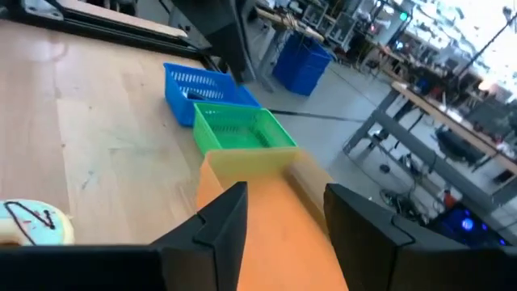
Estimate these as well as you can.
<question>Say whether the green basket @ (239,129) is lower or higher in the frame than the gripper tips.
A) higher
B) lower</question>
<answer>A)</answer>
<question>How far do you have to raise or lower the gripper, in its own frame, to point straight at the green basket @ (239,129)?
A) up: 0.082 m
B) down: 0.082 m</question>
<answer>B)</answer>
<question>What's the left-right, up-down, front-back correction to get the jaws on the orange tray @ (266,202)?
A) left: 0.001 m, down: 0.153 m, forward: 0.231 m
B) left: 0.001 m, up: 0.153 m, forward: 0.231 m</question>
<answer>A)</answer>
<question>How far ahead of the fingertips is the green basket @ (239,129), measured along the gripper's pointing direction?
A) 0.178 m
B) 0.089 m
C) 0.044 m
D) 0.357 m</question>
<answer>D)</answer>
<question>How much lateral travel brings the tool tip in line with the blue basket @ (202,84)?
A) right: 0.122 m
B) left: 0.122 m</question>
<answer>B)</answer>
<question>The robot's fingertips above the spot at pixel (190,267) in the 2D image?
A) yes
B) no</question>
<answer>A)</answer>
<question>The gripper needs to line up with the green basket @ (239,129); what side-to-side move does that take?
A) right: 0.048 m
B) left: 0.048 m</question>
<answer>B)</answer>
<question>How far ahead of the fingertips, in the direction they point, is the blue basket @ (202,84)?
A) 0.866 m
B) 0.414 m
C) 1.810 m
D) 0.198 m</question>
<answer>B)</answer>
